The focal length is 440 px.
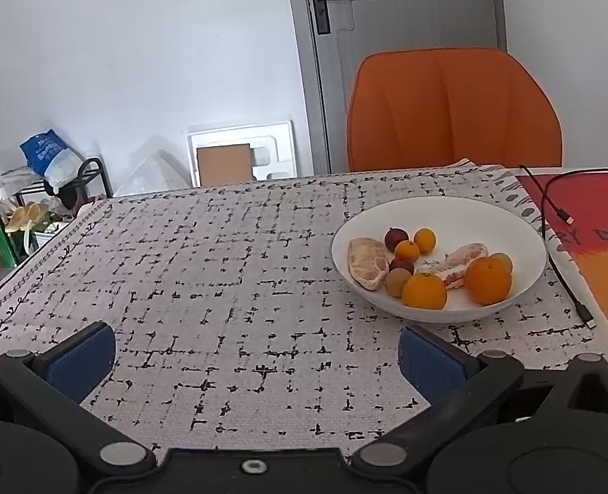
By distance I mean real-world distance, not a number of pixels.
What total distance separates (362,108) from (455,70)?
24.6 centimetres

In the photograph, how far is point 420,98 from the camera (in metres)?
0.85

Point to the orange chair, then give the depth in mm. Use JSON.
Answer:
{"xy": [456, 108], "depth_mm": 873}

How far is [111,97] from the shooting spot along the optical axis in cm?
181.4

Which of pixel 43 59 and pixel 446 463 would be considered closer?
pixel 446 463

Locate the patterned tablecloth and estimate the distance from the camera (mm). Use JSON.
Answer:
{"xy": [230, 256], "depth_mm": 481}

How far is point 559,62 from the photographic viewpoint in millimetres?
1186

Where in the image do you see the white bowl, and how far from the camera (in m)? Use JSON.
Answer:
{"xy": [509, 215], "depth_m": 0.429}

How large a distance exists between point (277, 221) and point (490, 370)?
476 mm

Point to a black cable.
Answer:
[582, 312]

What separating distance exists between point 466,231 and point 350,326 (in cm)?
17.8

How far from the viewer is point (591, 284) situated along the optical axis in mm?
374

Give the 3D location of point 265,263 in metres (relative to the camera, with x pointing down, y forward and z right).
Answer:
(0.017, 0.466, -0.041)

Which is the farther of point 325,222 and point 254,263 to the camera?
point 325,222

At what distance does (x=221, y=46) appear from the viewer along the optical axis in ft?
5.54

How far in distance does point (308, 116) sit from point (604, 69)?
47.08 inches

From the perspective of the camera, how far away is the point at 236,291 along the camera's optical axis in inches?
17.09

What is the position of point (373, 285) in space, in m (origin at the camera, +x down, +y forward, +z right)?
(0.034, 0.389, 0.061)

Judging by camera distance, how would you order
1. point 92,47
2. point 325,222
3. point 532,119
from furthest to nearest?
point 92,47 > point 532,119 > point 325,222

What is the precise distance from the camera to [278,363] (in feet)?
1.11

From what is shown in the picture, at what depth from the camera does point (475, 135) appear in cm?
87.3
